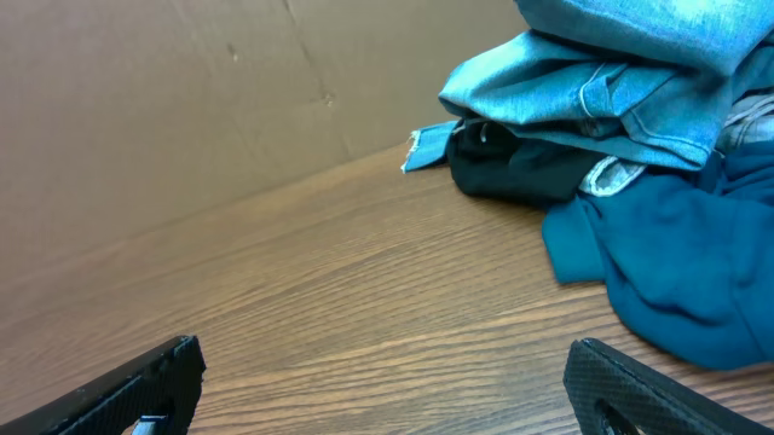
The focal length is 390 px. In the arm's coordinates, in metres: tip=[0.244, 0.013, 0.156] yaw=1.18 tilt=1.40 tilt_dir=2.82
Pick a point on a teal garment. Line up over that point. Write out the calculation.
Teal garment: at (677, 272)
Spot straight below the gripper: below the picture
Error right in the picture ≈ 0.141 m
Error up in the picture ≈ 0.118 m
Picture right, in the arm's axes = (cos(yaw), sin(yaw)) = (cos(1.18), sin(1.18)) = (0.381, 0.925)
Picture up, in the arm's axes = (-sin(yaw), cos(yaw)) = (-0.925, 0.381)
Move = error right · picture right + error up · picture up = 0.141 · (0.381, 0.925) + 0.118 · (-0.925, 0.381) = (-0.055, 0.175) m
Goal = tip + move = (0.244, 0.013) + (-0.055, 0.175) = (0.189, 0.188) m
Distance to move = √((-0.055)² + 0.175²) = 0.183 m
Lined up before the move (within 0.02 m)? 0.183 ≥ 0.02, so no
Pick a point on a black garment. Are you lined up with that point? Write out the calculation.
Black garment: at (520, 163)
Spot straight below the gripper: below the picture
Error right in the picture ≈ 0.088 m
Error up in the picture ≈ 0.260 m
Picture right, in the arm's axes = (cos(yaw), sin(yaw)) = (cos(1.18), sin(1.18)) = (0.381, 0.925)
Picture up, in the arm's axes = (-sin(yaw), cos(yaw)) = (-0.925, 0.381)
Move = error right · picture right + error up · picture up = 0.088 · (0.381, 0.925) + 0.260 · (-0.925, 0.381) = (-0.207, 0.180) m
Goal = tip + move = (0.244, 0.013) + (-0.207, 0.180) = (0.037, 0.193) m
Distance to move = √((-0.207)² + 0.180²) = 0.274 m
Lined up (within 0.02 m)? 0.274 ≥ 0.02, so no
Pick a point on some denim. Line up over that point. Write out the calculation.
Denim: at (606, 79)
Spot straight below the gripper: below the picture
Error right in the picture ≈ 0.152 m
Error up in the picture ≈ 0.235 m
Picture right, in the arm's axes = (cos(yaw), sin(yaw)) = (cos(1.18), sin(1.18)) = (0.381, 0.925)
Picture up, in the arm's axes = (-sin(yaw), cos(yaw)) = (-0.925, 0.381)
Move = error right · picture right + error up · picture up = 0.152 · (0.381, 0.925) + 0.235 · (-0.925, 0.381) = (-0.159, 0.230) m
Goal = tip + move = (0.244, 0.013) + (-0.159, 0.230) = (0.085, 0.243) m
Distance to move = √((-0.159)² + 0.230²) = 0.280 m
Lined up before the move (within 0.02 m)? 0.280 ≥ 0.02, so no
